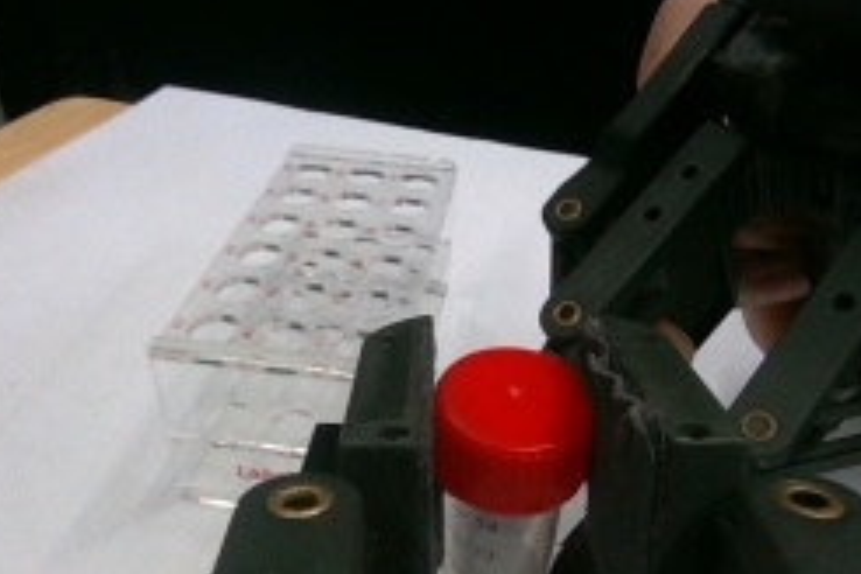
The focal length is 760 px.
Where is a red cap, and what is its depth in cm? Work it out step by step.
Pixel: (512, 414)
Opposite edges: (512, 348), (512, 512)
Apparent size = 512 - 348 = 164 px
Physical size: about 2.3 cm
Depth = focal length * physical size / apparent size = 760 * 2.3 / 164 = 10.7 cm
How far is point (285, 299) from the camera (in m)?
0.266
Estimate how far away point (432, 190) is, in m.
0.331
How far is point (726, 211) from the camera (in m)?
0.147
